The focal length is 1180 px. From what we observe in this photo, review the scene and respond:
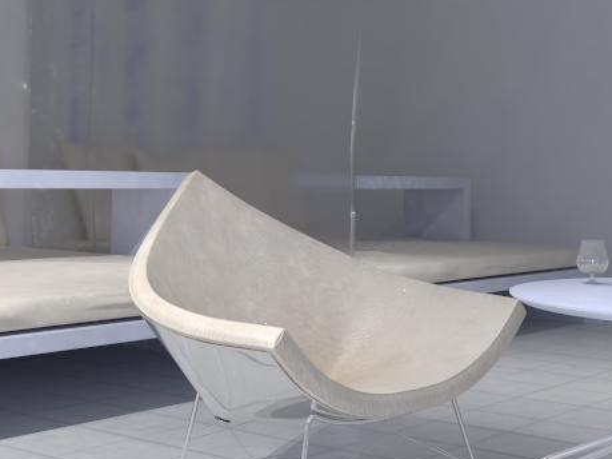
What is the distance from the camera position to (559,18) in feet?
21.9

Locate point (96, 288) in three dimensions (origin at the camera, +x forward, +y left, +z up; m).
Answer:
(3.58, 0.62, -0.18)

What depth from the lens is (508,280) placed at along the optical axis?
5.36 meters

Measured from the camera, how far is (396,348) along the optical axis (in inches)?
113

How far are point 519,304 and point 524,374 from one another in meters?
1.85

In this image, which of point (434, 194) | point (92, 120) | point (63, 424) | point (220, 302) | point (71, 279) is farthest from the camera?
point (434, 194)

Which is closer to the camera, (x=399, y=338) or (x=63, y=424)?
(x=399, y=338)

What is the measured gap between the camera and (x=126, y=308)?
359cm

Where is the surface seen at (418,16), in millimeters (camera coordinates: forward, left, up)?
(7292, -699, 1327)

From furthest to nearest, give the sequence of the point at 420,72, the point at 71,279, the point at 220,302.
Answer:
the point at 420,72 → the point at 71,279 → the point at 220,302

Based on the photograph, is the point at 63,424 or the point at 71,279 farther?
the point at 71,279

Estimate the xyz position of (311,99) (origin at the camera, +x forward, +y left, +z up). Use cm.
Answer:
(456, -2, 50)

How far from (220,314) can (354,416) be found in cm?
51

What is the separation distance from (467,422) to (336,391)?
4.74 ft

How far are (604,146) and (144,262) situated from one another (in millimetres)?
4440

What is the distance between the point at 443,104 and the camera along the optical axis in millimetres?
7192

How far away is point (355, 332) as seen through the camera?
296 cm

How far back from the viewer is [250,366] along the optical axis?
90.0 inches

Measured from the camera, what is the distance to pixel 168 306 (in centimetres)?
241

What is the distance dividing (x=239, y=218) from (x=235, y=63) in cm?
195

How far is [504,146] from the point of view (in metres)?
6.93

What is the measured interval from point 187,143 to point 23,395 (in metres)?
1.42
